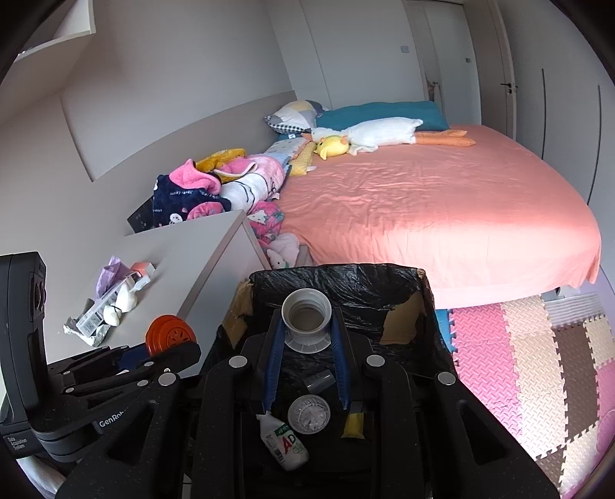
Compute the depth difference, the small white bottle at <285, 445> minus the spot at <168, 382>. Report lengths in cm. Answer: approximately 26.4 centimeters
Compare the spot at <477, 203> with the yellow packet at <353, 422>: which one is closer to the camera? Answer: the yellow packet at <353, 422>
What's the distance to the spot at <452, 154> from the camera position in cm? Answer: approximately 103.8 centimeters
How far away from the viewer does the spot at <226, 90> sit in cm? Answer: approximately 110.9 centimeters
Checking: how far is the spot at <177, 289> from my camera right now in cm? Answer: approximately 30.9 centimeters
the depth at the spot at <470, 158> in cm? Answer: approximately 97.3 centimeters
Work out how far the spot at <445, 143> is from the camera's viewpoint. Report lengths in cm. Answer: approximately 115.9 centimeters
